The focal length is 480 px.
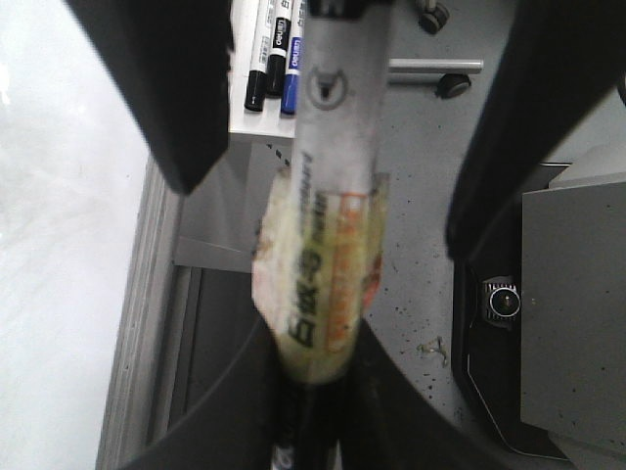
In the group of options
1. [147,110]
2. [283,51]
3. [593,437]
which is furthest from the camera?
[593,437]

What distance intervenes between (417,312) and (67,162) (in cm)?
87.7

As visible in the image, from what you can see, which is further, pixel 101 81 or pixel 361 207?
pixel 101 81

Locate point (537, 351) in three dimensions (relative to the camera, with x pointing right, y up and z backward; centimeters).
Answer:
(33.1, -20.1, -72.1)

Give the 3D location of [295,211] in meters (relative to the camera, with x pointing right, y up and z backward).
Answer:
(-0.003, 0.001, -0.081)

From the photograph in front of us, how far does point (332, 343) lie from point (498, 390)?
2.739ft

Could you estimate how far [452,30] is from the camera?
107.4 centimetres

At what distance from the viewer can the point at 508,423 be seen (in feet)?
2.630

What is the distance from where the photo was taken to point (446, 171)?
40.75 inches

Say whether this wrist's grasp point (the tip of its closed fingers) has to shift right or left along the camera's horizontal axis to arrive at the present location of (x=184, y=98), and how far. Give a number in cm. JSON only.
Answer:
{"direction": "left", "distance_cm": 2.3}

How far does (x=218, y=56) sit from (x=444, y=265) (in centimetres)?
96.4

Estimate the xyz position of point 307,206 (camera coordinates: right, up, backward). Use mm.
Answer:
(-1, 2, -80)

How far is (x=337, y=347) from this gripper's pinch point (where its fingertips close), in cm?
2.8

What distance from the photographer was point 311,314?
0.286ft

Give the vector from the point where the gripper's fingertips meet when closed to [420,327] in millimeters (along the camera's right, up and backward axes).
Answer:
(218, -196, -875)

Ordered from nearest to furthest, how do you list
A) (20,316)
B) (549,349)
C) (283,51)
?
(20,316)
(283,51)
(549,349)

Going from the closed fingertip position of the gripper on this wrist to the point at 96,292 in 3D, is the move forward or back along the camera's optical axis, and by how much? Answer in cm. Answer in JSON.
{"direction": "forward", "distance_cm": 10.2}

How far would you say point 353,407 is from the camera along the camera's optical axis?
8.7 cm

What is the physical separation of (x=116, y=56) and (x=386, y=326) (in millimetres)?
981

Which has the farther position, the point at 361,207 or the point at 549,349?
the point at 549,349

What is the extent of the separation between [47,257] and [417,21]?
1.052 meters

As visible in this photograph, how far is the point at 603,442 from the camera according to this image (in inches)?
22.12

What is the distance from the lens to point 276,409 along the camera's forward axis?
0.281 ft

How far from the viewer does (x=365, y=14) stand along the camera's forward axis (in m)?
0.066

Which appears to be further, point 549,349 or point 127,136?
point 549,349

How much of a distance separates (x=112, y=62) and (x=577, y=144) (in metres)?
1.114

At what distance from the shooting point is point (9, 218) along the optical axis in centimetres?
19.7
